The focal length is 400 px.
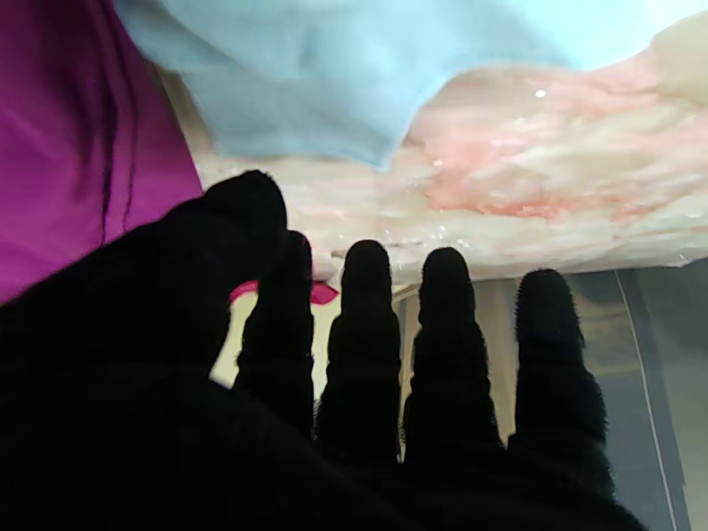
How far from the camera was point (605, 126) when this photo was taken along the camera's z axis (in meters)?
0.150

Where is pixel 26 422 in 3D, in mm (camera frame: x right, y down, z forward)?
(-40, 19, 49)

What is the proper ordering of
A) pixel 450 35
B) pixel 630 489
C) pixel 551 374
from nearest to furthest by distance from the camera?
pixel 450 35 → pixel 551 374 → pixel 630 489

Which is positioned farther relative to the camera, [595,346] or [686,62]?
[595,346]

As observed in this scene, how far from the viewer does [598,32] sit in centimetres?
9.7

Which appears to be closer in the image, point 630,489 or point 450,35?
point 450,35

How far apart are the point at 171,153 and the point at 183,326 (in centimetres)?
9.4

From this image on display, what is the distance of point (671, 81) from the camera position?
0.410ft

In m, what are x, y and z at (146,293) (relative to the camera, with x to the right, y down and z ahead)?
(-0.032, 0.004, 0.061)

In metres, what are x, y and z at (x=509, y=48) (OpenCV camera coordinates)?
(0.039, -0.055, 0.101)

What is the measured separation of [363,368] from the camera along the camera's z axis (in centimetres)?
11.2

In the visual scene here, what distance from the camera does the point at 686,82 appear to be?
0.126 m

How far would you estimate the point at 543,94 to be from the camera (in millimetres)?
128

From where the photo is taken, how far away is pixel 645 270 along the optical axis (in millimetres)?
531

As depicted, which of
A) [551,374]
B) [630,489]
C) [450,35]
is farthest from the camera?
[630,489]

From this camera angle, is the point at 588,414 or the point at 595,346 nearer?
the point at 588,414

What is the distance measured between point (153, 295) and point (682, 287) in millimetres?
646

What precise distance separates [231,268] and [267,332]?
49mm

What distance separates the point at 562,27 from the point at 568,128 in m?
0.064

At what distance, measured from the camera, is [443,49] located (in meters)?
0.101

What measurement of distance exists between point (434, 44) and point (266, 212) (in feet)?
0.198

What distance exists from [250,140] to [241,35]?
46 mm

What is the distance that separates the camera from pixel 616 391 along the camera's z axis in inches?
20.23
